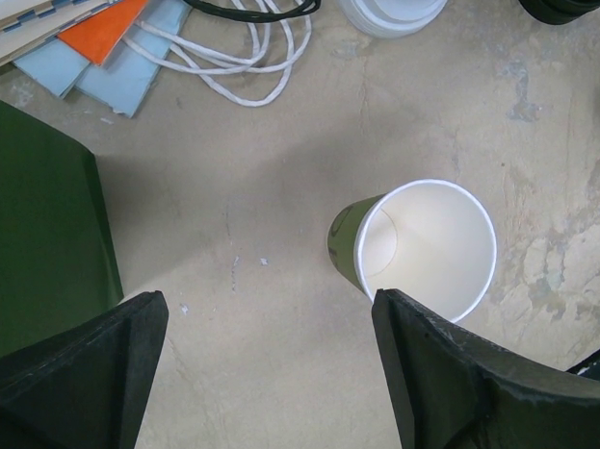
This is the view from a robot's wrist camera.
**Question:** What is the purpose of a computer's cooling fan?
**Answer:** A cooling fan moves air through the computer to keep its components from overheating.

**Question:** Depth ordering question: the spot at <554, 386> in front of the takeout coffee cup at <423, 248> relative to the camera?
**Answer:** Yes

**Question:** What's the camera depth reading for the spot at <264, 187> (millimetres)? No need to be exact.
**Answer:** The spot at <264, 187> lies at roughly 327 millimeters from the camera.

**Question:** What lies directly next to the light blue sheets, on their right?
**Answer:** The white cord

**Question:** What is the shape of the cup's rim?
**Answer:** The rim of the cup is round.

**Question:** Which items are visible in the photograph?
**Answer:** The photograph shows a paper cup, a white cord, light blue and orange sheets, a dark green object, white and black round items, and two dark gripper fingers on a worn surface.

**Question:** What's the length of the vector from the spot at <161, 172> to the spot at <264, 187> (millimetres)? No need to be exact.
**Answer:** A straight line from the spot at <161, 172> to the spot at <264, 187> would be 79 millimeters long.

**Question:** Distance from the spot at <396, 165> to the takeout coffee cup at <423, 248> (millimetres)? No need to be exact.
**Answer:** The distance from the takeout coffee cup at <423, 248> to the spot at <396, 165> is 77 millimeters.

